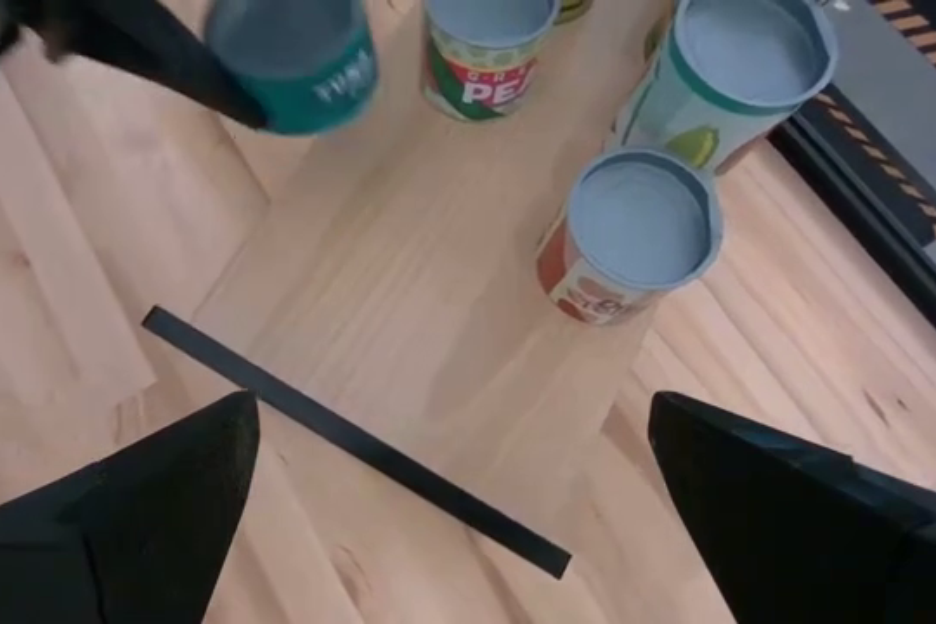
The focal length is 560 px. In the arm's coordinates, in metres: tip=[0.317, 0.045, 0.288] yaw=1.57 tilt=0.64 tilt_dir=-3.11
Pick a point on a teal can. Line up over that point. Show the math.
Teal can: pixel (293, 45)
Going straight down, the gripper lands at: (439, 450)
Offset right in the picture ≈ -0.055 m
Offset up in the picture ≈ 0.140 m
Picture right, in the arm's axes = (cos(yaw), sin(yaw)) = (cos(1.57), sin(1.57)) = (0.001, 1.000)
Picture up, in the arm's axes = (-sin(yaw), cos(yaw)) = (-1.000, 0.001)
Move = offset right · picture right + offset up · picture up = -0.055 · (0.001, 1.000) + 0.140 · (-1.000, 0.001) = (-0.140, -0.055) m
Goal = tip + move = (0.317, 0.045) + (-0.140, -0.055) = (0.177, -0.010) m
Distance to move = √((-0.140)² + (-0.055)²) = 0.150 m
Lined up to begin with (within 0.02 m)? 0.150 ≥ 0.02, so no
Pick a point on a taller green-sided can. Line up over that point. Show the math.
Taller green-sided can: pixel (747, 54)
Going straight down, the gripper lands at: (439, 450)
Offset right in the picture ≈ 0.125 m
Offset up in the picture ≈ 0.154 m
Picture right, in the arm's axes = (cos(yaw), sin(yaw)) = (cos(1.57), sin(1.57)) = (0.001, 1.000)
Picture up, in the arm's axes = (-sin(yaw), cos(yaw)) = (-1.000, 0.001)
Move = offset right · picture right + offset up · picture up = 0.125 · (0.001, 1.000) + 0.154 · (-1.000, 0.001) = (-0.154, 0.125) m
Goal = tip + move = (0.317, 0.045) + (-0.154, 0.125) = (0.163, 0.170) m
Distance to move = √((-0.154)² + 0.125²) = 0.198 m
Lined up to begin with (within 0.02 m)? 0.198 ≥ 0.02, so no
